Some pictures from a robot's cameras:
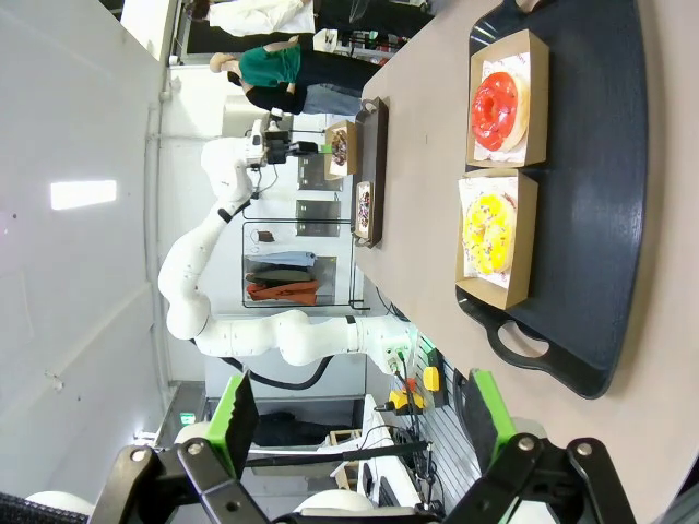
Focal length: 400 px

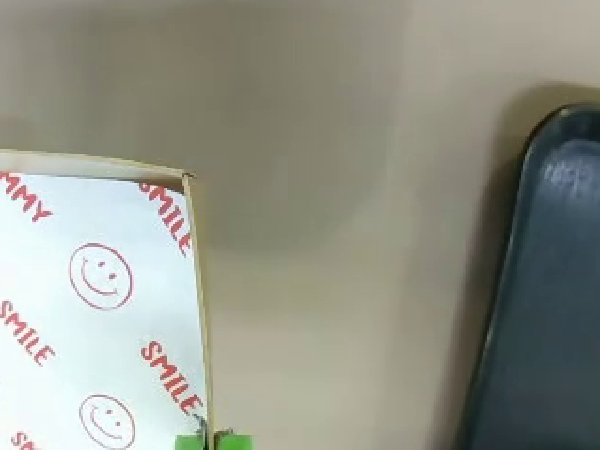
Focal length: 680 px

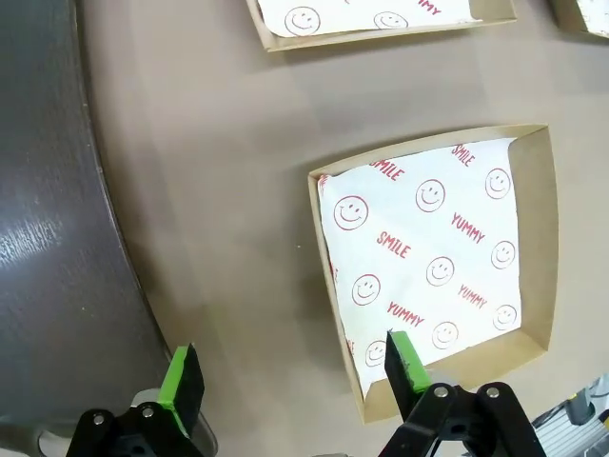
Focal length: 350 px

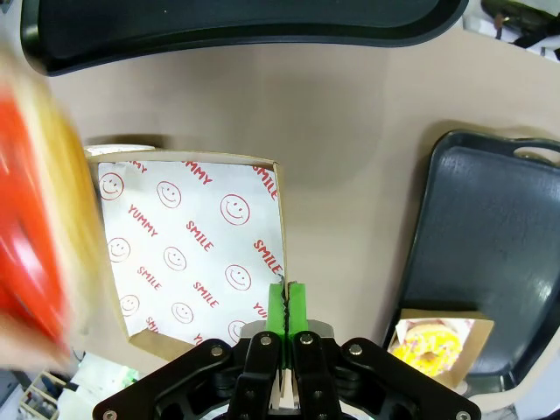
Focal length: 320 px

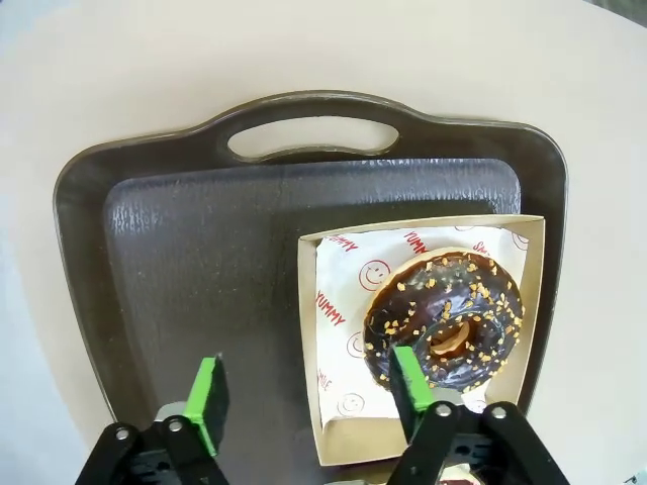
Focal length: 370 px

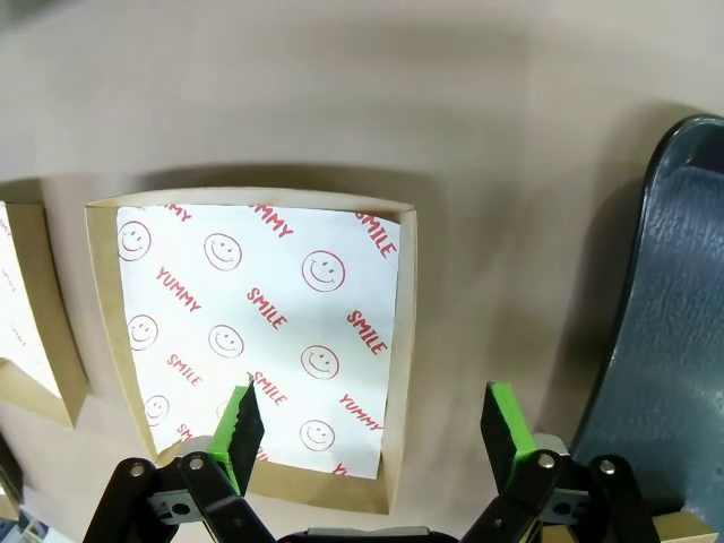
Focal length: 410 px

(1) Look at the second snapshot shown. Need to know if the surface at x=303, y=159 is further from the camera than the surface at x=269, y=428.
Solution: no
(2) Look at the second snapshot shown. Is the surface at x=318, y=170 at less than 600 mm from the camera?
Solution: yes
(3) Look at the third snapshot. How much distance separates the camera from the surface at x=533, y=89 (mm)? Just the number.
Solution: 166
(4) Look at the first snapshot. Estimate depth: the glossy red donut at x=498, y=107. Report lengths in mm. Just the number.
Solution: 380
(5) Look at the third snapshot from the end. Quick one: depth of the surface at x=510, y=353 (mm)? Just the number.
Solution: 375
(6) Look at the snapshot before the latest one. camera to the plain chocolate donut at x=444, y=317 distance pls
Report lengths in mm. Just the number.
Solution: 172
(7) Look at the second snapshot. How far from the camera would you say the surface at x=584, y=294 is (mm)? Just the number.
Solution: 331
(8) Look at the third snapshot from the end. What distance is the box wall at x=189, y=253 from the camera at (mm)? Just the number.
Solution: 168
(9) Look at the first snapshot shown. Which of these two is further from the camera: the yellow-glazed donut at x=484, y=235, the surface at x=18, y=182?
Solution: surface at x=18, y=182
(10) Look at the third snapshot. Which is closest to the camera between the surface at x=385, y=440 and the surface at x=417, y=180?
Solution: surface at x=417, y=180
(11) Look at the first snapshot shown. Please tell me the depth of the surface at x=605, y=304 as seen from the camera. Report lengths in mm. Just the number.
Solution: 285
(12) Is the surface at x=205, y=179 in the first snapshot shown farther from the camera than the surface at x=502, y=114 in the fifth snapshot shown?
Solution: yes
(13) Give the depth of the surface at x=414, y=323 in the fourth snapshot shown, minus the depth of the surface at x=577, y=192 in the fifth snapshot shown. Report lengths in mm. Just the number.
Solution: 133
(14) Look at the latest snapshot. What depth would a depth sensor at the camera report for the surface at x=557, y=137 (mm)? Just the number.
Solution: 132
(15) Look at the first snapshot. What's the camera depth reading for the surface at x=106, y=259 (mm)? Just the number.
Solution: 2786
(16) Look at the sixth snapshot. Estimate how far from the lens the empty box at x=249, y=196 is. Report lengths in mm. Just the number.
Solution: 148
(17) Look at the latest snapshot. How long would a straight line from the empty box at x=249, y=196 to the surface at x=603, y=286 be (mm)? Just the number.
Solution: 145
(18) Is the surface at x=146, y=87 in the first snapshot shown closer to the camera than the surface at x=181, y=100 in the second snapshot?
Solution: no
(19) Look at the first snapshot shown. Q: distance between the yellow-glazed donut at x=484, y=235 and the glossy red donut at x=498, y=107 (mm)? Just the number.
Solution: 144
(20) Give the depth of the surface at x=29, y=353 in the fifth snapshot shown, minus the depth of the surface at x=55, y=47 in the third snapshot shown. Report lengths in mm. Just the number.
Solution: 71
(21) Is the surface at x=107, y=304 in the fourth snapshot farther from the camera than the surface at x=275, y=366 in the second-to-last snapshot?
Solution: yes
